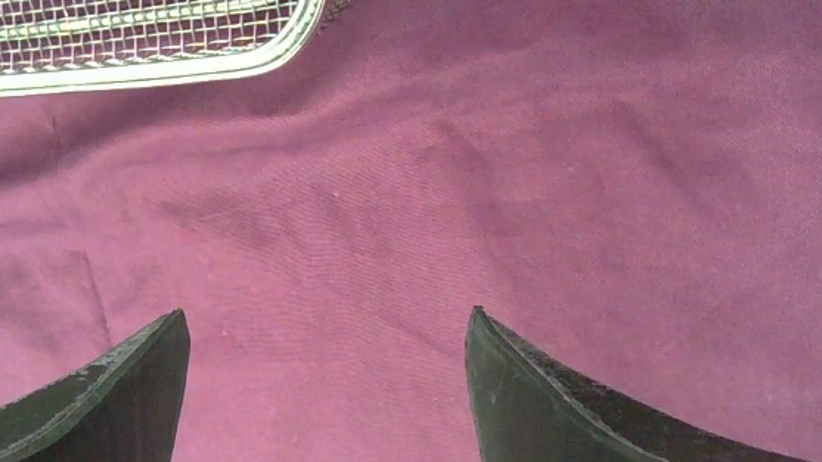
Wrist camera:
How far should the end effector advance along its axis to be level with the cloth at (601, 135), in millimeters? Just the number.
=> 84
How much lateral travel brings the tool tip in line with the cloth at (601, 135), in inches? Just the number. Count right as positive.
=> 3.6
